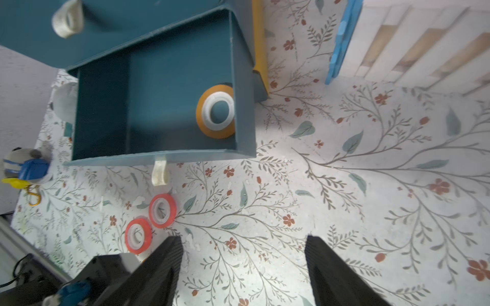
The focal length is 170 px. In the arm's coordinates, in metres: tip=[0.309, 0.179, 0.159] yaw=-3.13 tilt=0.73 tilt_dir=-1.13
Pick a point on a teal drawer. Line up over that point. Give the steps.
Teal drawer: at (158, 156)
Spot straight below the gripper: (281, 210)
Gap right in the image ≈ -0.078 m
Gap up in the image ≈ 0.052 m
Image right, in the arm's axes = (cos(yaw), sin(yaw)) = (cos(-3.13), sin(-3.13)) = (-1.000, -0.012)
Image up, in the arm's axes = (-sin(yaw), cos(yaw)) = (0.012, -1.000)
Move = gap right * image right + gap up * image up = -0.078 * (-1.000, -0.012) + 0.052 * (0.012, -1.000) = (0.079, -0.051) m
Goal = tip + move = (0.309, 0.179) + (0.079, -0.051) = (0.388, 0.128) m
Length of the move = sqrt(0.079^2 + (-0.051)^2) = 0.094 m
Lined up before the move (within 0.02 m)? 0.094 >= 0.02, so no
